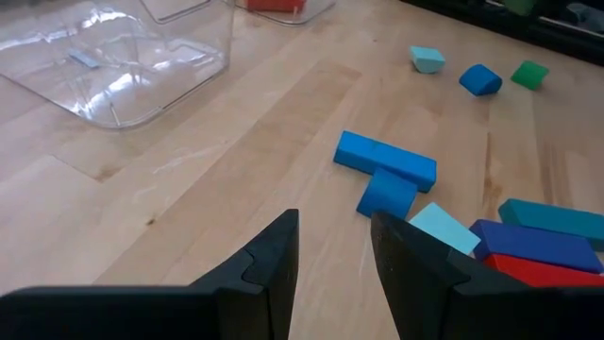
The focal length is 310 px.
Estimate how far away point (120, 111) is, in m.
0.236
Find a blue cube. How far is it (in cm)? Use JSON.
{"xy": [387, 193], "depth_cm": 19.8}
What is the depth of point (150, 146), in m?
0.218
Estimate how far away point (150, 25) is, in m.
0.196
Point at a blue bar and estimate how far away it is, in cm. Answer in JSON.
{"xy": [386, 161], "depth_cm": 22.4}
